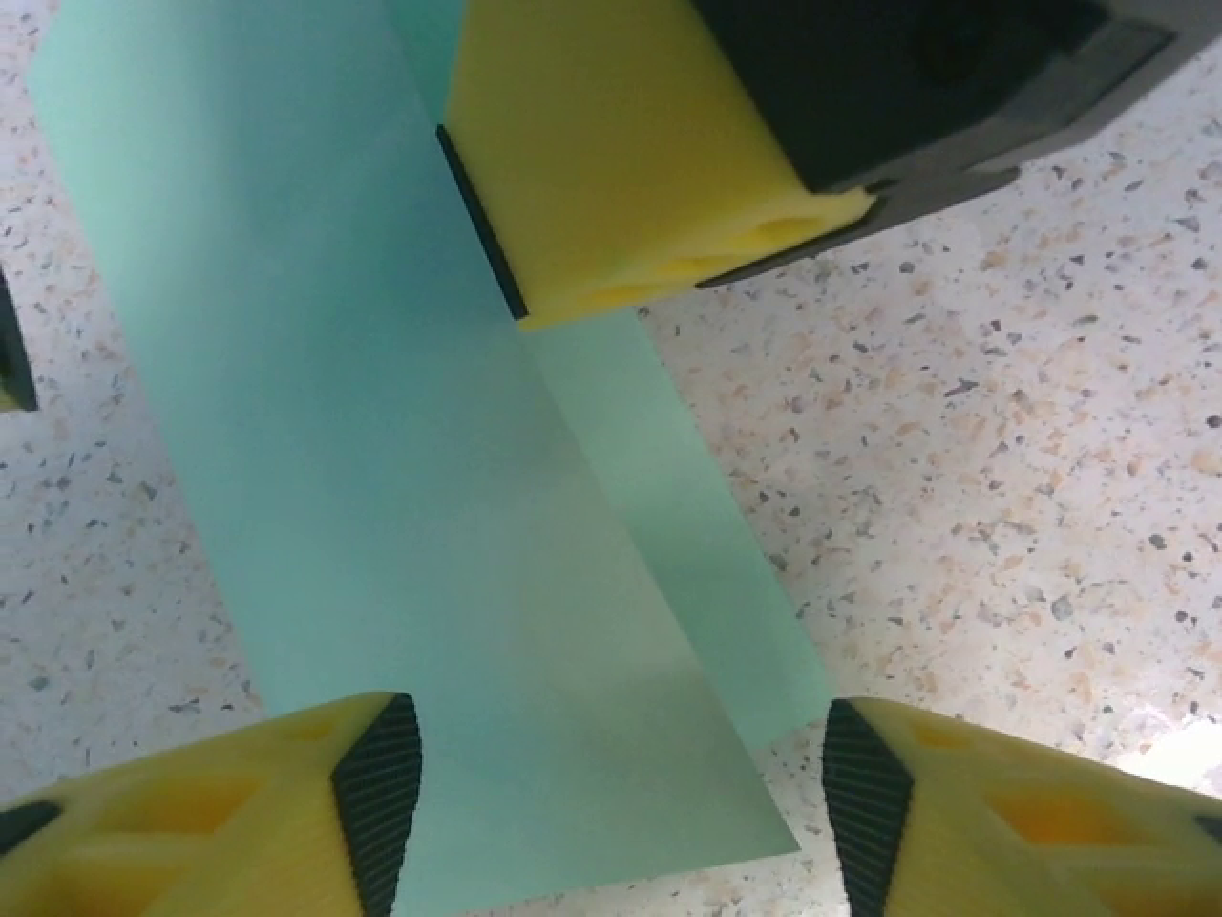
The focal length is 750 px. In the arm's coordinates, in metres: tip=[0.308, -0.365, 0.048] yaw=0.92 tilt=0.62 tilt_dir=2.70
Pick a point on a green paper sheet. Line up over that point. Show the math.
Green paper sheet: at (409, 526)
Where the gripper would land: (653, 684)
Offset right in the picture ≈ -0.046 m
Offset up in the picture ≈ 0.027 m
Picture right, in the arm's axes = (cos(yaw), sin(yaw)) = (cos(0.92), sin(0.92)) = (0.606, 0.796)
Picture up, in the arm's axes = (-sin(yaw), cos(yaw)) = (-0.796, 0.606)
Move = offset right · picture right + offset up · picture up = -0.046 · (0.606, 0.796) + 0.027 · (-0.796, 0.606) = (-0.049, -0.020) m
Goal = tip + move = (0.308, -0.365) + (-0.049, -0.020) = (0.259, -0.385) m
Distance to move = √((-0.049)² + (-0.020)²) = 0.053 m
Lined up before moving (within 0.02 m)? 0.053 ≥ 0.02, so no
